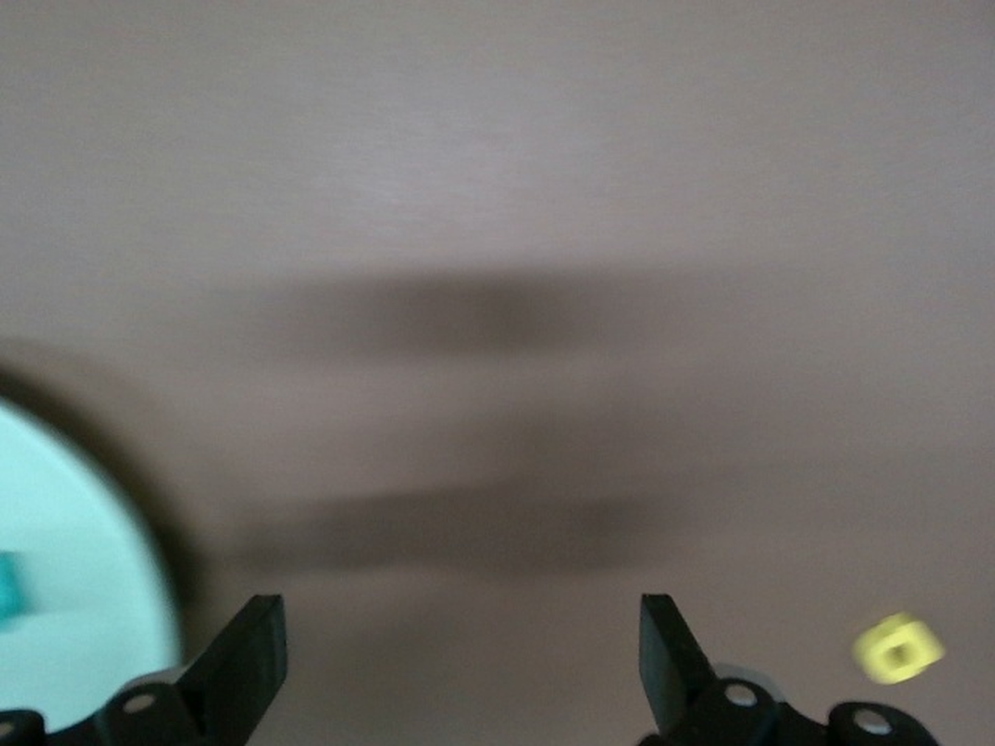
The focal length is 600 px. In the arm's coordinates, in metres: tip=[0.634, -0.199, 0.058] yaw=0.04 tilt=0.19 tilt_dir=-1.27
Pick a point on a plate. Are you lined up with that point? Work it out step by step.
Plate: at (78, 530)
Where the gripper would land: (466, 500)
Offset right in the picture ≈ -0.136 m
Offset up in the picture ≈ -0.001 m
Picture right, in the arm's axes = (cos(yaw), sin(yaw)) = (cos(0.04), sin(0.04)) = (0.999, 0.040)
Picture up, in the arm's axes = (-sin(yaw), cos(yaw)) = (-0.040, 0.999)
Move = offset right × picture right + offset up × picture up = -0.136 × (0.999, 0.040) + (-0.001) × (-0.040, 0.999) = (-0.136, -0.006) m
New position = tip + move = (0.634, -0.199) + (-0.136, -0.006) = (0.498, -0.205) m
Distance to move = √((-0.136)² + (-0.006)²) = 0.136 m
Lined up (within 0.02 m)? 0.136 ≥ 0.02, so no
